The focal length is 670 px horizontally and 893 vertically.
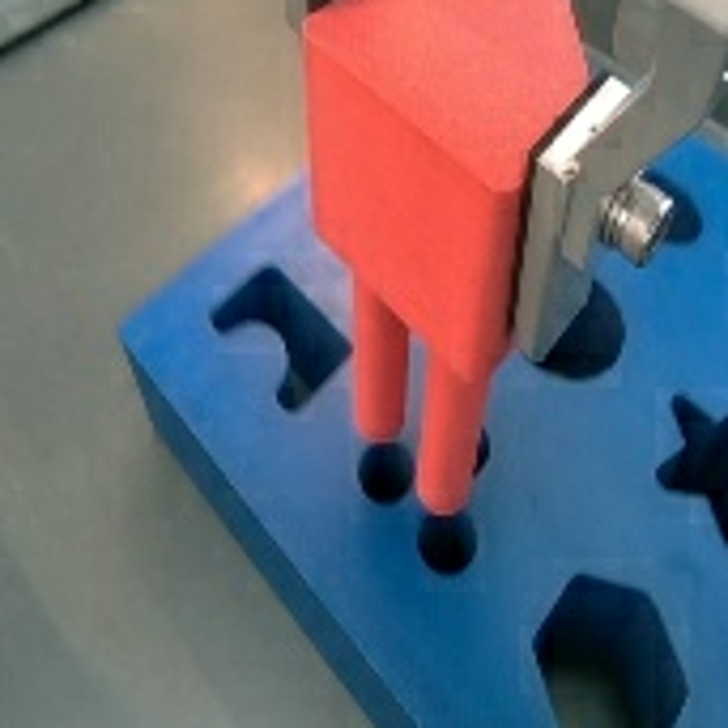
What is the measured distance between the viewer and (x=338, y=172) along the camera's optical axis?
0.445 feet

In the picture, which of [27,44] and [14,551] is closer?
[14,551]

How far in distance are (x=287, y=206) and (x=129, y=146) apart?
0.479 ft

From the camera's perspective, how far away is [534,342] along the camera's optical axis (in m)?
0.125

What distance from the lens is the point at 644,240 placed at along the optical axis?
10.2 cm

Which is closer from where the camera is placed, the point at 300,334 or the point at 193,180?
the point at 300,334

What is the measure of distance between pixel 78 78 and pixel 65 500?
0.736 feet

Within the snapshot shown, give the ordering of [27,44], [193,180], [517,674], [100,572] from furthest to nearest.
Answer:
[27,44]
[193,180]
[100,572]
[517,674]

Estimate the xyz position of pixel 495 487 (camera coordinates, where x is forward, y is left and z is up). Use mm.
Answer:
(212, -43, -30)

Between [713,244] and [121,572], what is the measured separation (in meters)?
0.252

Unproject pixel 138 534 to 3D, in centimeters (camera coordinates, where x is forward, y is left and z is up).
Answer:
(26.6, 8.8, -5.0)

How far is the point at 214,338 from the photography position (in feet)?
0.810

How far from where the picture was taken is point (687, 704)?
0.583ft

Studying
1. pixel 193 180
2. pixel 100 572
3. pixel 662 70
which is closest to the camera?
pixel 662 70

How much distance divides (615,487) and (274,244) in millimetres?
146

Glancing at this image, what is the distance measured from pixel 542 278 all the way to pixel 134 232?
276 millimetres

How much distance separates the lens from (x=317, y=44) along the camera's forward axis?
0.124 m

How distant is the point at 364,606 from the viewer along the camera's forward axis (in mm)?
196

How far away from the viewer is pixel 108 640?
247 millimetres

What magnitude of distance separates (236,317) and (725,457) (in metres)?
0.188

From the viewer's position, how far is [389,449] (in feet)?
0.729

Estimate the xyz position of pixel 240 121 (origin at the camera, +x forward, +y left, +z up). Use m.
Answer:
(0.385, 0.070, 0.105)
